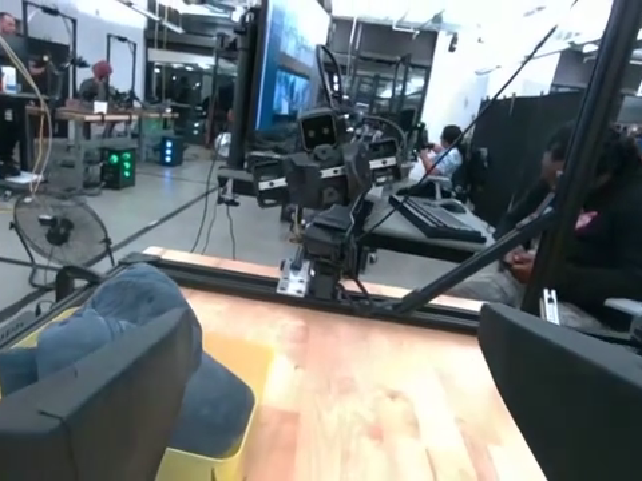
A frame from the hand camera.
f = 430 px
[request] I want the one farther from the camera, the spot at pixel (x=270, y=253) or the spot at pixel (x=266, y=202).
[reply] The spot at pixel (x=270, y=253) sits farther back.
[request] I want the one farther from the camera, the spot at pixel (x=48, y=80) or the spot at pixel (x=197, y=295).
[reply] The spot at pixel (x=48, y=80) sits farther back.
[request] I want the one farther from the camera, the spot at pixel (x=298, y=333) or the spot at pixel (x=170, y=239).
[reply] The spot at pixel (x=170, y=239) sits farther back.
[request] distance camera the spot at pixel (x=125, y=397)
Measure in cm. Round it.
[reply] Approximately 7 centimetres.
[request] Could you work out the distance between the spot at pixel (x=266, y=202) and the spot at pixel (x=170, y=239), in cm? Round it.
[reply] Close to 339 centimetres.
